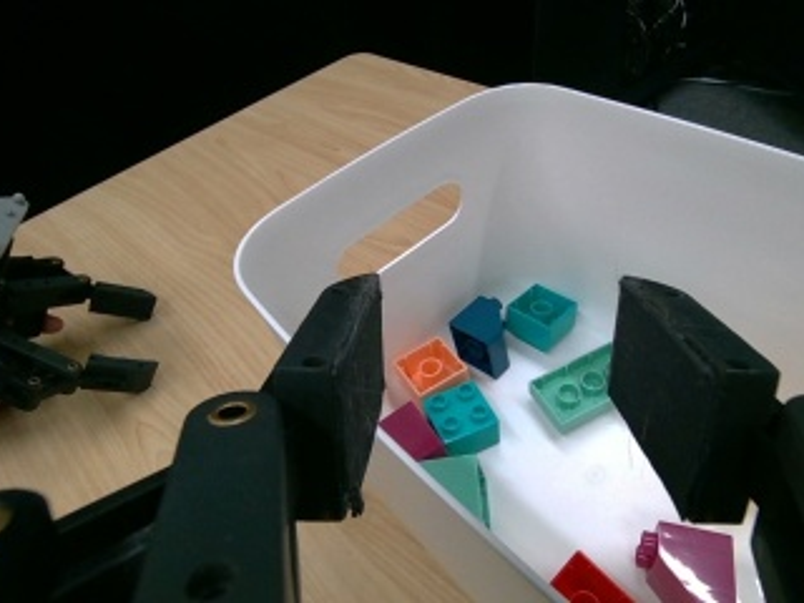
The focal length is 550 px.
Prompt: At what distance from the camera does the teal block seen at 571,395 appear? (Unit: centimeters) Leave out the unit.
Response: 30

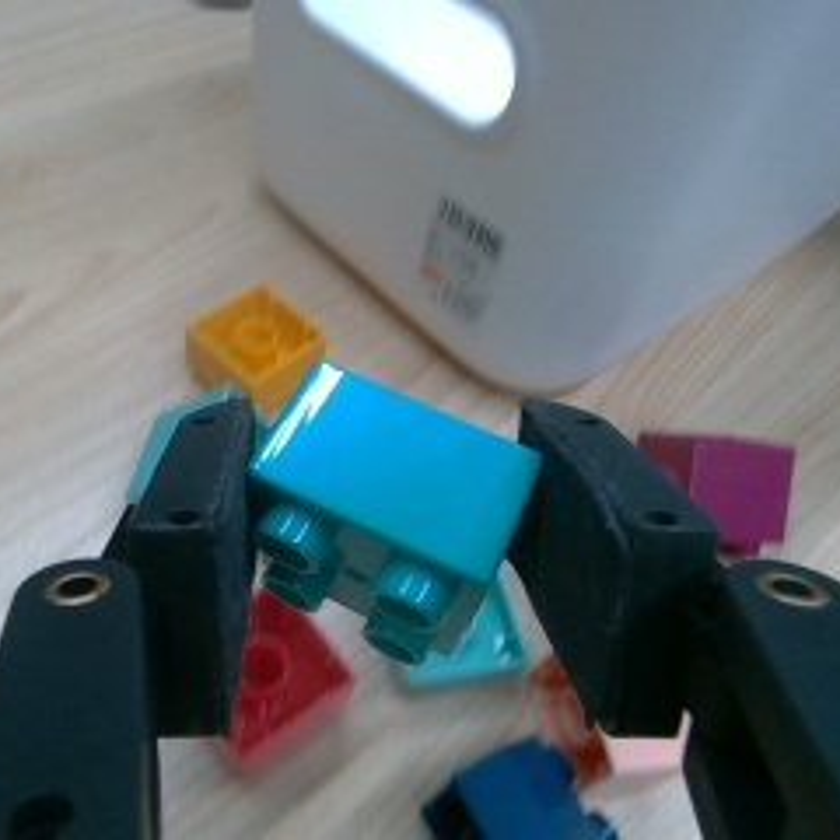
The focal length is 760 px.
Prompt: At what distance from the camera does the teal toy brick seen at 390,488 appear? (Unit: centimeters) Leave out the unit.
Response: 9

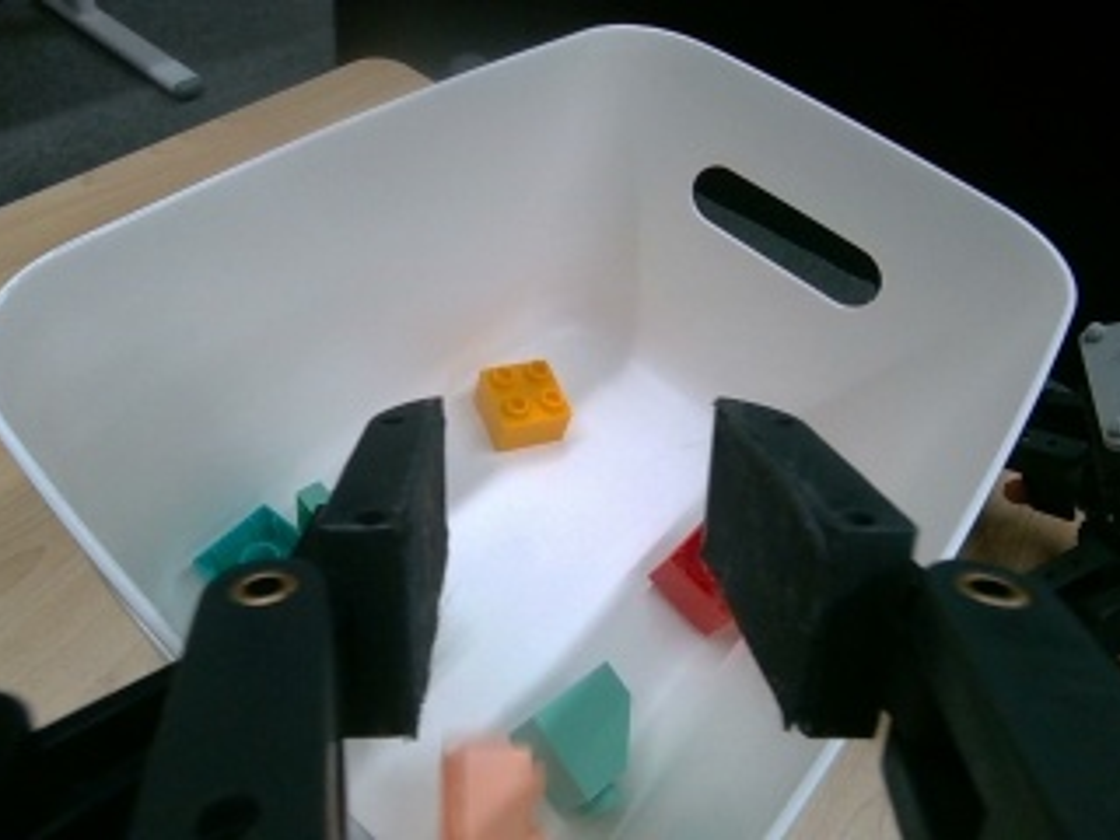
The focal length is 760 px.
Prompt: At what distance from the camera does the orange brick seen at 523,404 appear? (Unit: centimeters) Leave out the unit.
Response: 32

